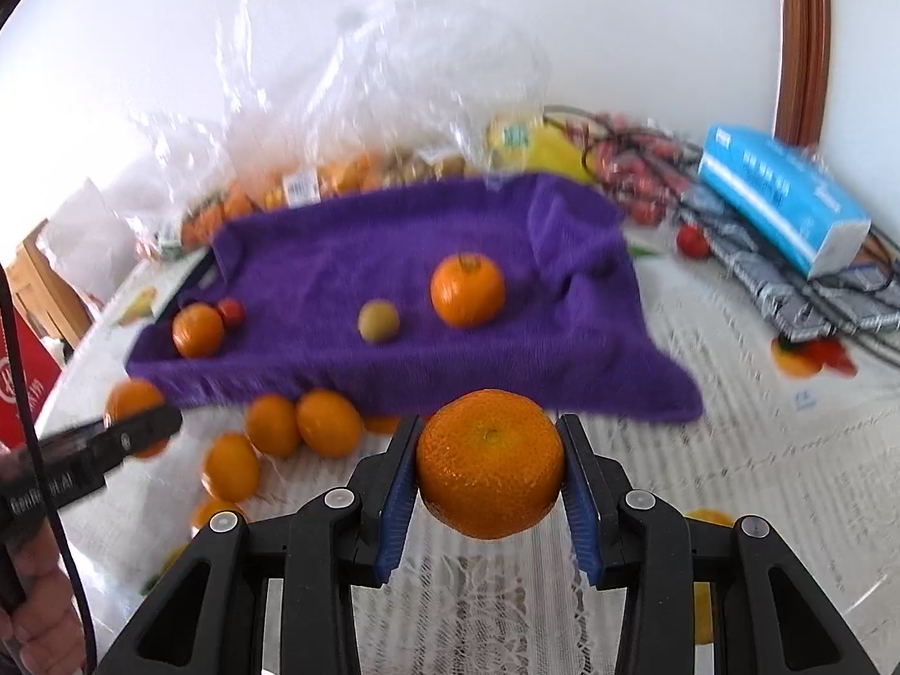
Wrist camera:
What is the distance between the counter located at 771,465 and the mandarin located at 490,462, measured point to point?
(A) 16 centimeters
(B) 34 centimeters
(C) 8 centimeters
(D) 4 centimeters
(A) 16 centimeters
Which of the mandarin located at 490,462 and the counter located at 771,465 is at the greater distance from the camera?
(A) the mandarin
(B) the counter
(B) the counter
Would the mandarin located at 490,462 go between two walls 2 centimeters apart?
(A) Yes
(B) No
(B) No
